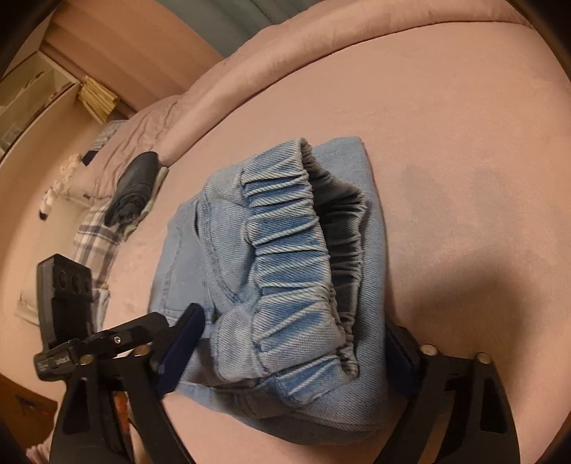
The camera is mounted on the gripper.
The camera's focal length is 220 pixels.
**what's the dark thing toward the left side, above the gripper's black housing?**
a dark rolled-up cloth or garment

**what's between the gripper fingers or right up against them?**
folded blue denim garment

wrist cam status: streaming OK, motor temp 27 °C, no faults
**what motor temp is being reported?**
The motor temp is reported as 27 °C.

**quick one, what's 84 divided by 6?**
84 divided by 6 is 14.

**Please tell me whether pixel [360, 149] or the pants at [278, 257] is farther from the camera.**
pixel [360, 149]

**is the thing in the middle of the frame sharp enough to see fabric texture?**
Yes, it's in good focus and the weave and creases show clearly.

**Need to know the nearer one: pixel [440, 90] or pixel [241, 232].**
pixel [241, 232]

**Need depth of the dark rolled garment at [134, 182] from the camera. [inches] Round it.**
19 in

